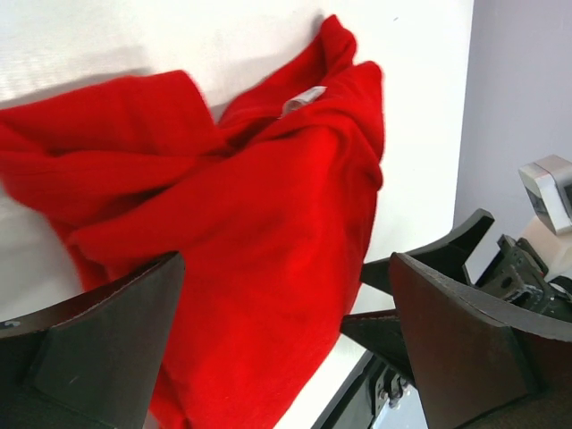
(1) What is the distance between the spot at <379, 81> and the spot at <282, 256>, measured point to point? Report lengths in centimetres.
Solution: around 13 cm
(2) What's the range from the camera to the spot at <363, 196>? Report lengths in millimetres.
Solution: around 251 mm
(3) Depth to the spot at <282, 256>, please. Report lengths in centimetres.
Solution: around 18 cm
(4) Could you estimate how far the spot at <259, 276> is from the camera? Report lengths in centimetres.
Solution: around 18 cm
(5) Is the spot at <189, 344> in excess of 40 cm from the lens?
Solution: no
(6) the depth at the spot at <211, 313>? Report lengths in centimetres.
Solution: around 16 cm
